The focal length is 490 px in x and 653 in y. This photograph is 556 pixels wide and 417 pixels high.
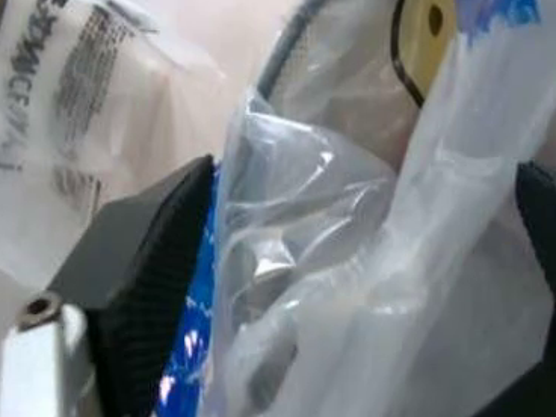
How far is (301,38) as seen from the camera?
0.840ft

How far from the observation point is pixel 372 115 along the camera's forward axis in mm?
268

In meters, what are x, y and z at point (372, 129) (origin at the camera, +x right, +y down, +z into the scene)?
(0.053, -0.033, 0.269)

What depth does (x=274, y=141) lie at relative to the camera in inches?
9.24

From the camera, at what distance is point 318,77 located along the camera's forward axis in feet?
0.852

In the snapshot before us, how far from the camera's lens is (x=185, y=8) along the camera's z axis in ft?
1.608

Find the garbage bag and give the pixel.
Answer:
(360, 316)

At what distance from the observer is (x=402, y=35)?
26.0 cm

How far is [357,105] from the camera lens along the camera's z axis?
267 mm

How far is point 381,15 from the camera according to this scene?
25.6 cm

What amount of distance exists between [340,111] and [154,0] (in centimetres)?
26.9

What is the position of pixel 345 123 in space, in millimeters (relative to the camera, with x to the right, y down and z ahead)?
(37, -35, 267)

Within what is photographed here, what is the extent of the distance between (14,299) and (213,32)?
0.862 feet
